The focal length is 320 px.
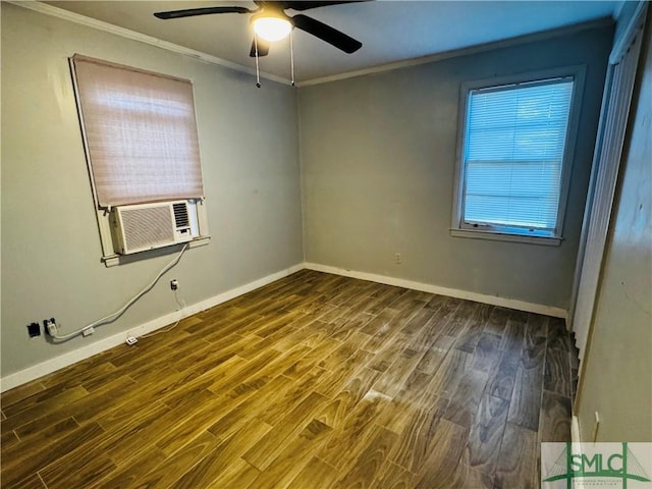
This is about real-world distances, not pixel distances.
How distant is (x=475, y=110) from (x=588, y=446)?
2.87 m

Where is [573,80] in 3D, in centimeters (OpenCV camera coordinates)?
(209, -138, 271)

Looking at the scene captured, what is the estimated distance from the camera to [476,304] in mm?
3443

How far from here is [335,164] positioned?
4207 millimetres

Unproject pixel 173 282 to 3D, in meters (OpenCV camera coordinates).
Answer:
(-1.49, 0.37, 3.14)

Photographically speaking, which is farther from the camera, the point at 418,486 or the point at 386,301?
the point at 386,301

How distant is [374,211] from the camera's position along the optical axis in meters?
4.04

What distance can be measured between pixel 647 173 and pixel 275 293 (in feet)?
11.0

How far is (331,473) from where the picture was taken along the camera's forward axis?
1.56m

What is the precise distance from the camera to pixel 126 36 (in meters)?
2.59

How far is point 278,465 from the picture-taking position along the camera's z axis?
1610mm

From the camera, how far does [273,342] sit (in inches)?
109

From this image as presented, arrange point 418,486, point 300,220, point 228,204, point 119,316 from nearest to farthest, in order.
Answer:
point 418,486, point 119,316, point 228,204, point 300,220

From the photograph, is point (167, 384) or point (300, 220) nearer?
point (167, 384)

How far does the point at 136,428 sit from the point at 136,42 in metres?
2.90

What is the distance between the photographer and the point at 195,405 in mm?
2039

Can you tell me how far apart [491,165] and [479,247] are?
84cm

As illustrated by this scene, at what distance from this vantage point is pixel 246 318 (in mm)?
3236

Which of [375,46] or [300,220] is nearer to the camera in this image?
[375,46]

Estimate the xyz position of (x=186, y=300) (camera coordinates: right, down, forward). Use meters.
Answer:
(-1.43, 0.57, 3.29)

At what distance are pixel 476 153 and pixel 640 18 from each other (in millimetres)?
1687

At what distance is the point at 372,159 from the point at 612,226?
8.95 ft

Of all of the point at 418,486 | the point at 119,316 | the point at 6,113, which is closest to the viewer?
the point at 418,486
